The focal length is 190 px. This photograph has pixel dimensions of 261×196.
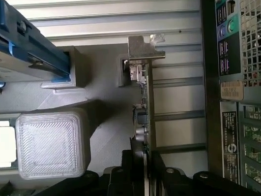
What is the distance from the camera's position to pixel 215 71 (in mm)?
214

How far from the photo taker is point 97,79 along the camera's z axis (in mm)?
220

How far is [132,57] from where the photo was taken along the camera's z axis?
0.424 feet

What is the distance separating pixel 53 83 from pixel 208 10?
18.2 centimetres

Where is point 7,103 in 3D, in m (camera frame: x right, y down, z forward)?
(-0.139, 0.006, 0.214)

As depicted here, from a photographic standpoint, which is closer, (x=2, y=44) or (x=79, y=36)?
(x=2, y=44)

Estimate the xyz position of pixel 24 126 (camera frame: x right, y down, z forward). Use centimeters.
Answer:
(-4.4, 1.2, 7.9)

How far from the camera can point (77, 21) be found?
0.733 feet

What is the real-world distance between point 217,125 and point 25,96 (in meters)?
0.218

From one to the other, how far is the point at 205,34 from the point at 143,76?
11.3cm

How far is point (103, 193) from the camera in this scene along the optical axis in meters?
0.095

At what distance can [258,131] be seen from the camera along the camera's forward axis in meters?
0.214

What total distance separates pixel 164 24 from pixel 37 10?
150mm

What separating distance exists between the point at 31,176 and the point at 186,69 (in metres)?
0.196

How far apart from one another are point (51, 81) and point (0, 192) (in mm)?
129

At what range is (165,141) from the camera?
230mm

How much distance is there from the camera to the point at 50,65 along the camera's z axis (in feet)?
0.455

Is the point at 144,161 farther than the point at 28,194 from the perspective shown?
No

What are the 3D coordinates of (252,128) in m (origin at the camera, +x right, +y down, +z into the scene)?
(0.133, 0.034, 0.213)

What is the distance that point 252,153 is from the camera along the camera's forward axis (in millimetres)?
214

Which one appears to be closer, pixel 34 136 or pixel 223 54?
pixel 34 136

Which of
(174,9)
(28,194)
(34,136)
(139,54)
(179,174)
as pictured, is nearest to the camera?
(34,136)

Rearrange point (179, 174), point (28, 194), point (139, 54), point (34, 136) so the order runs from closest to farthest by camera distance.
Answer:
1. point (34, 136)
2. point (179, 174)
3. point (139, 54)
4. point (28, 194)
